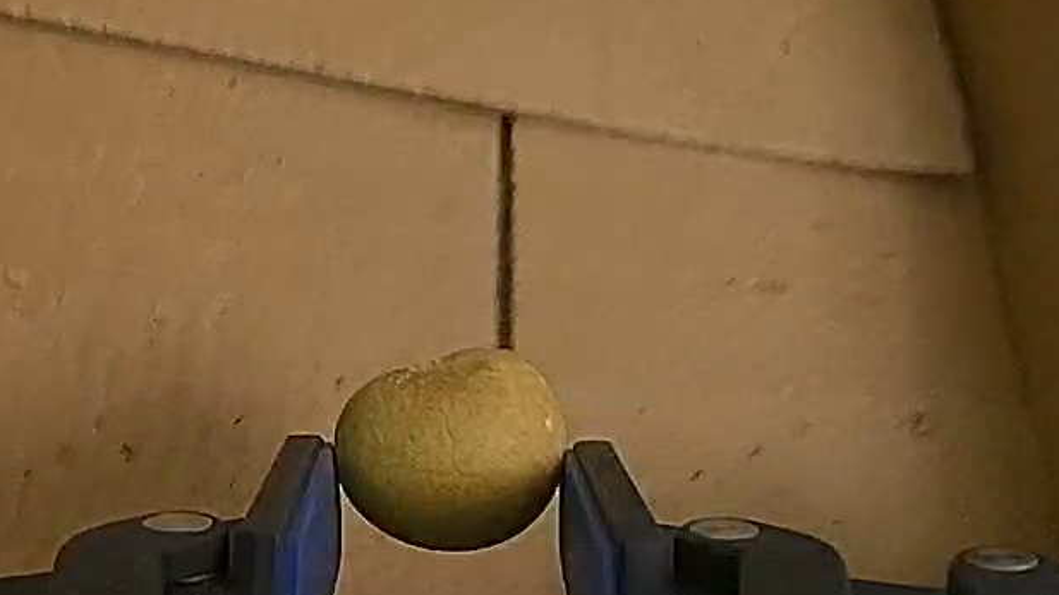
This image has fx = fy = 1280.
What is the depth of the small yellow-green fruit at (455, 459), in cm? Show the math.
Physical size ≈ 2.2 cm
Edges: (427, 361), (481, 551)
Apparent size = √((481 − 427)² + (551 − 361)²) = 198 px
Distance = focal length × physical size ÷ apparent size = 1280 × 2.2 ÷ 198 = 14.2 cm
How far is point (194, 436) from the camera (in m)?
0.243
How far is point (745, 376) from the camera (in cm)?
28.1
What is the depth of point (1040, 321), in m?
0.290
